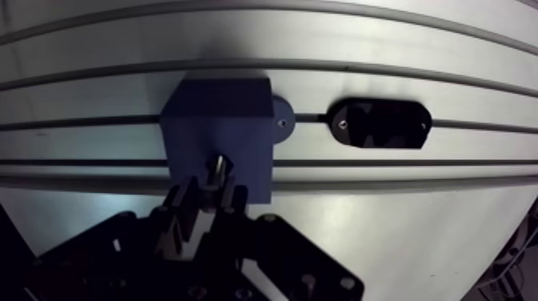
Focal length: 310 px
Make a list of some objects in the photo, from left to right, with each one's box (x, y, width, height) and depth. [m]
- black plastic part: [159, 78, 116, 125], 0.193 m
- black plastic part: [325, 98, 107, 51], 0.254 m

